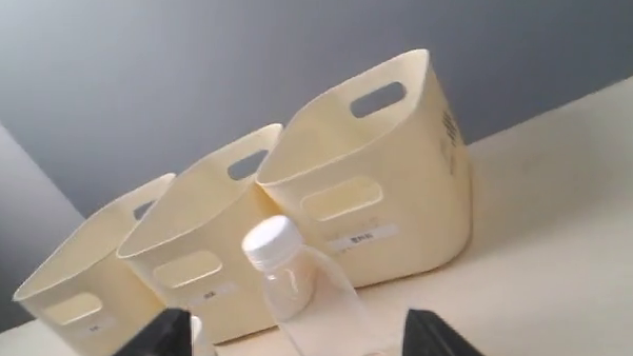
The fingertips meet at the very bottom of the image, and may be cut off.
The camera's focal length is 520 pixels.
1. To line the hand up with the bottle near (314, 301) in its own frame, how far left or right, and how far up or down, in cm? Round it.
1 cm right and 12 cm down
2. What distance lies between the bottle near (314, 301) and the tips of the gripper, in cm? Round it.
~24 cm
